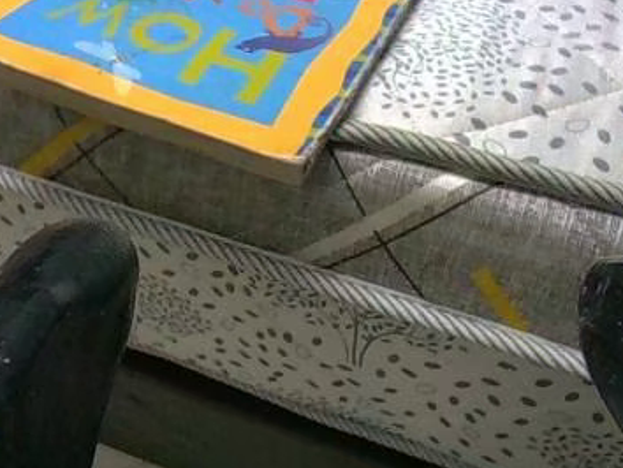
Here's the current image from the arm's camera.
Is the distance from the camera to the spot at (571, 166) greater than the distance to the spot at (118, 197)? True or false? false
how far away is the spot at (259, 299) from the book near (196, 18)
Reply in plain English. Around 13.5cm.
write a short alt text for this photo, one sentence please a colorful book rests at the edge of a patterned, mattress-like surface, with dark gripper fingers in the foreground.
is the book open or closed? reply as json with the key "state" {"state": "closed"}
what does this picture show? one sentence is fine it's a close-up from a gripper camera of a blue and orange book lying on a pale, leaf-speckled padded surface with corded edges, with two dark gripper tips at the sides.
